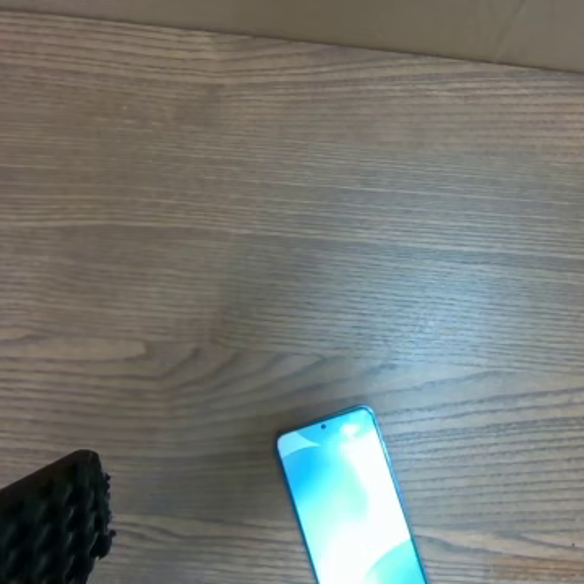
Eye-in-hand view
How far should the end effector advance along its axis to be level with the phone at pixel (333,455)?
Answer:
Roughly 22.3 centimetres.
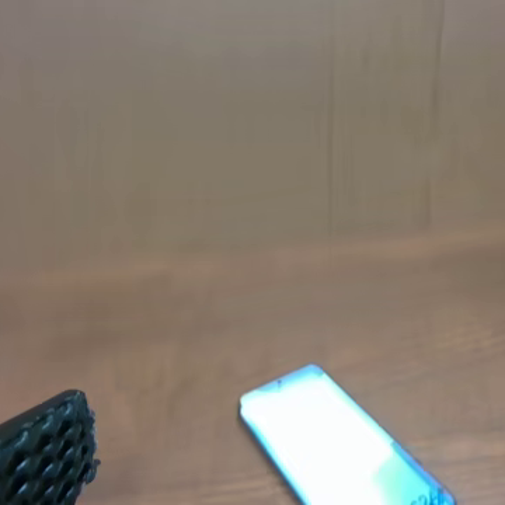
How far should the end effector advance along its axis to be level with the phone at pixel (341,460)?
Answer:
Roughly 13.8 centimetres.
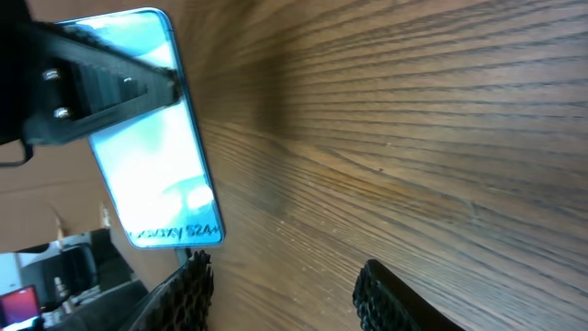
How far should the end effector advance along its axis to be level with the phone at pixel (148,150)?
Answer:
Roughly 10.6 centimetres.
